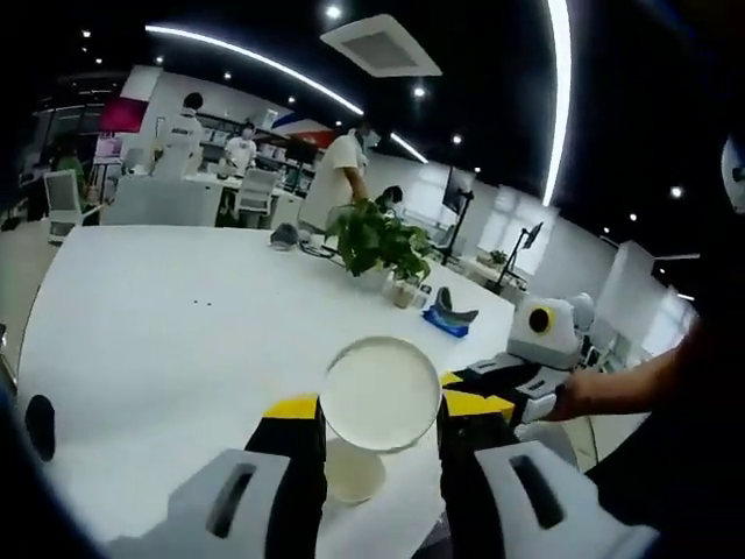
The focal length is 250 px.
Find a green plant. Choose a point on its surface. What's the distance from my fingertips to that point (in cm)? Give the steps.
Where the fingertips would meet: at (373, 374), depth: about 12.4 cm
Green plant: at (376, 239), depth: about 77.9 cm
Forward = object depth - fingertip depth = 77.9 - 12.4 = 65.5 cm
Right of the fingertips: about -0.3 cm
Down from the fingertips: about -17.7 cm
Distance = sqrt(forward^2 + right^2 + down^2) = sqrt(65.5^2 + (-0.3)^2 + (-17.7)^2) = 67.9 cm
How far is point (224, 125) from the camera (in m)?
3.301
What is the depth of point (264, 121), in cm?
388.7
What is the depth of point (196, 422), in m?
0.222
